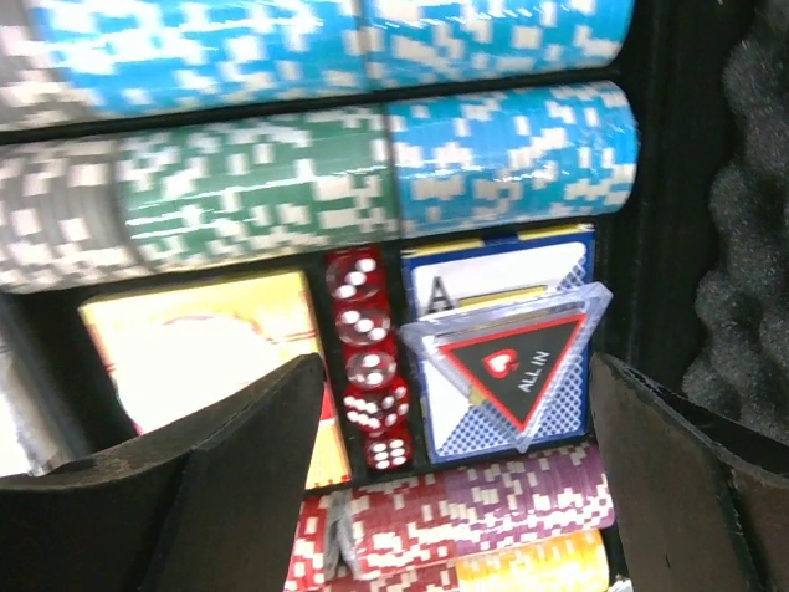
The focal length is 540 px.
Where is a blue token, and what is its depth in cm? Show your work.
Location: (165, 54)
Edge pixels: (50, 55), (363, 55)
Apparent span = 363 - 50 = 313 px
Real span ≈ 6.8 cm
Distance = focal length × real span / apparent span = 540 × 6.8 / 313 = 11.7 cm
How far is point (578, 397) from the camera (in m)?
0.215
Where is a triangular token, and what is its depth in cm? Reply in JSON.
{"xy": [510, 361], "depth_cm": 18.8}
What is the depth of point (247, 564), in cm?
9.5
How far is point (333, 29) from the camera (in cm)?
12.6
